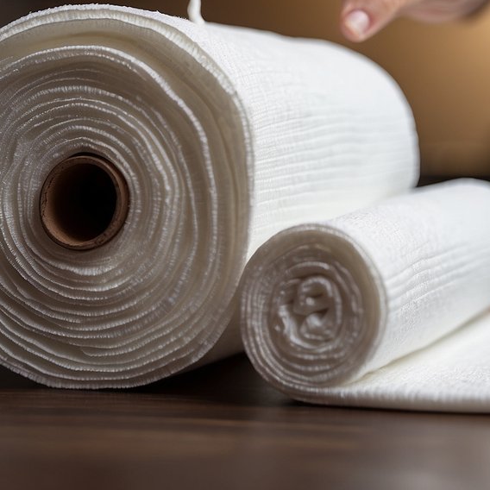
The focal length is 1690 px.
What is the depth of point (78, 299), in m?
0.92
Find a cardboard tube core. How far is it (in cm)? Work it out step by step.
Pixel: (84, 201)
Endpoints: (67, 248), (99, 156)
Size in pixels = sqrt((99 - 67)^2 + (248 - 156)^2) = 97 px
Real size ≈ 5.5 cm
Distance = focal length * real size / size in pixels = 1690 * 5.5 / 97 = 95.8 cm
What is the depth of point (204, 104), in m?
0.91
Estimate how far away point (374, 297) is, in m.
0.87
